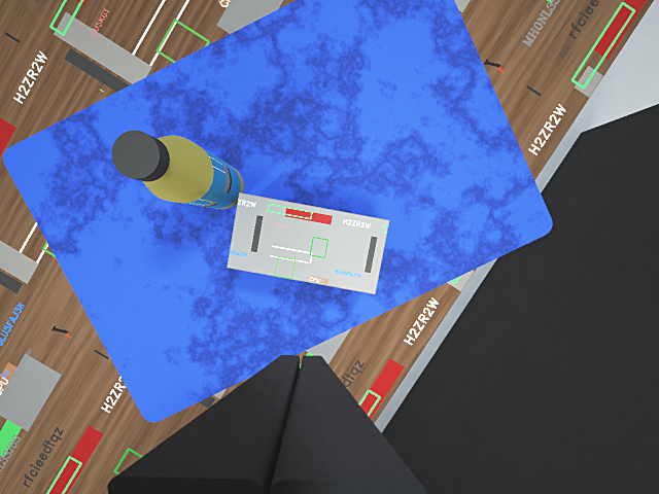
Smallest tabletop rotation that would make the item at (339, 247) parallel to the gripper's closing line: 9°
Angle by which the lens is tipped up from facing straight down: 4°
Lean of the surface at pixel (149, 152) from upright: 90°
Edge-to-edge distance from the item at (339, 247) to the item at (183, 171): 1.3cm
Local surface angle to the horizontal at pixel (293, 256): 0°
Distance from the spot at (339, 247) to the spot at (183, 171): 14.6cm
